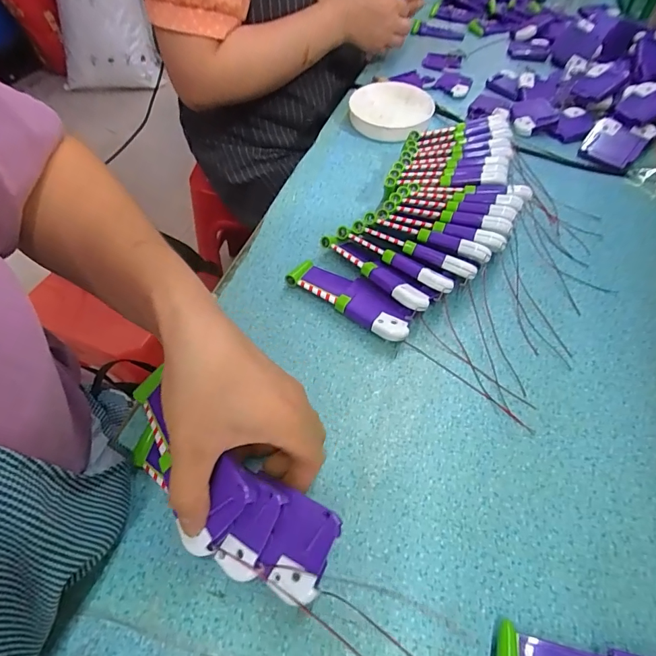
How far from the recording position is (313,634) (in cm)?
23.9

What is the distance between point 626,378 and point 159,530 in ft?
1.217

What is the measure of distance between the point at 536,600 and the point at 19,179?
1.312ft

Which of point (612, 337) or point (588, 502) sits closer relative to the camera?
point (588, 502)

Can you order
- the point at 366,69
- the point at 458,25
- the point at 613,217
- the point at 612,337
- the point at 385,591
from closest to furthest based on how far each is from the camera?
the point at 385,591 < the point at 612,337 < the point at 613,217 < the point at 366,69 < the point at 458,25

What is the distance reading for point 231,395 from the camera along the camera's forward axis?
0.712 ft

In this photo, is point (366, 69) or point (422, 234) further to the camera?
point (366, 69)

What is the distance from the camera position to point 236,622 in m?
0.242

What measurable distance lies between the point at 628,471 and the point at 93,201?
0.418m

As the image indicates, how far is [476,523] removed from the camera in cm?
27.5

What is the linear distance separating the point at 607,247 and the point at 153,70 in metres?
2.271

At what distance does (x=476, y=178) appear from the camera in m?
0.420

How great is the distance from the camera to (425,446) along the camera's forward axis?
305 millimetres

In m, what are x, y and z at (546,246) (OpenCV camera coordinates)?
(0.226, -0.084, 0.430)

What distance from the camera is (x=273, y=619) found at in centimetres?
24.3

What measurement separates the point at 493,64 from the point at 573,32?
0.130m

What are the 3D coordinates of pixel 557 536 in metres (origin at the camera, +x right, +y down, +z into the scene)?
(0.150, 0.136, 0.272)

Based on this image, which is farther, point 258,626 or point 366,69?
point 366,69

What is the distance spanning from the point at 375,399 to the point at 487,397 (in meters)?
0.089

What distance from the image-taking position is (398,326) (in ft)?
1.130

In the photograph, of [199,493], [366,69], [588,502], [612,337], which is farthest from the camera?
[366,69]

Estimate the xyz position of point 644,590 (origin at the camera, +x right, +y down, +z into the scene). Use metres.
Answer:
(0.193, 0.160, 0.254)

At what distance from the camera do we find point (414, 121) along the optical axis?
531 millimetres
